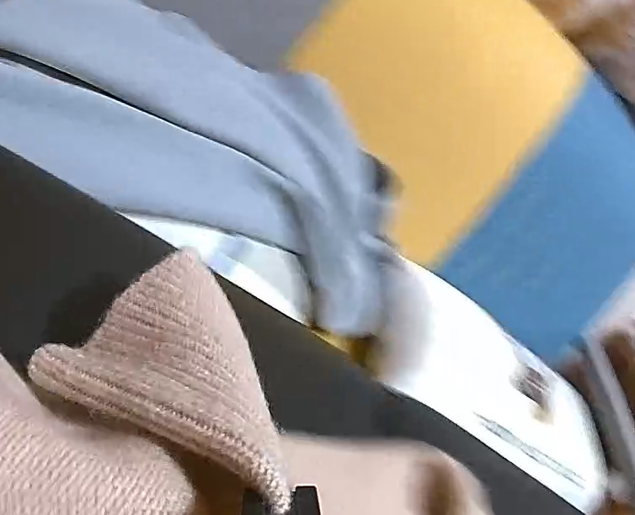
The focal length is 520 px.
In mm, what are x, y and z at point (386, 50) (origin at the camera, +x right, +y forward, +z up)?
(102, 713, 306)

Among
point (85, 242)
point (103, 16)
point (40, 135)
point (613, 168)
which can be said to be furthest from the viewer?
point (613, 168)

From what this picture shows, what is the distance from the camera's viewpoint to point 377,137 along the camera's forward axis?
2.485 feet

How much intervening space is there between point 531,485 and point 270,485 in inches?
14.40

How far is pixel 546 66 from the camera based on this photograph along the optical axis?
2.425 ft

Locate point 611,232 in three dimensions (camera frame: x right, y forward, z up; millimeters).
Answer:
(539, 845, 69)

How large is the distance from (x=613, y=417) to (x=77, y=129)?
0.905 meters

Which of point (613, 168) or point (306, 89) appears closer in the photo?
point (306, 89)

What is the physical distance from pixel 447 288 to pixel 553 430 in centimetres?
26.5

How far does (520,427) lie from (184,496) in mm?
619

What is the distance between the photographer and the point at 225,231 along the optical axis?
0.521m

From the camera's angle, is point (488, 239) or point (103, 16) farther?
point (488, 239)

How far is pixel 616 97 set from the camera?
2.653 ft

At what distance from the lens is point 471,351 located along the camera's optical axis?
0.661m

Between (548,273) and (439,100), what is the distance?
36.4 centimetres

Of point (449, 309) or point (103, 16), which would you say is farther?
point (449, 309)

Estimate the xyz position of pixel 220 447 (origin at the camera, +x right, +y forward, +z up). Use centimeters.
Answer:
(-2.3, 11.7, -4.5)

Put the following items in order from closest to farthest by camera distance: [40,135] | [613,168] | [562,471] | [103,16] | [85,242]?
[85,242] → [40,135] → [103,16] → [562,471] → [613,168]

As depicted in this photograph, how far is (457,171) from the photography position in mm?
782

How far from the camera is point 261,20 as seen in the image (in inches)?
27.12

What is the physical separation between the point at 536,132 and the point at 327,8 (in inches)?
14.63

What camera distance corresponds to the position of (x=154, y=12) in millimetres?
619

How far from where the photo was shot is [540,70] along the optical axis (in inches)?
29.14
